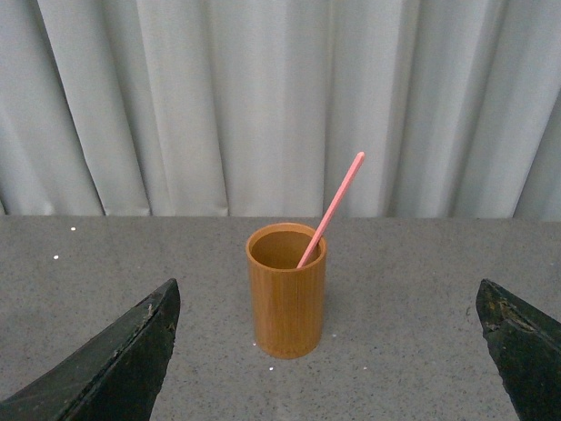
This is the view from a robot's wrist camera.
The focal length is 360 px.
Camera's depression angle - 32 degrees
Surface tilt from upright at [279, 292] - 1 degree
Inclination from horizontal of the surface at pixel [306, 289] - 90 degrees
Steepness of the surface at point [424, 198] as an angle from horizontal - 90 degrees
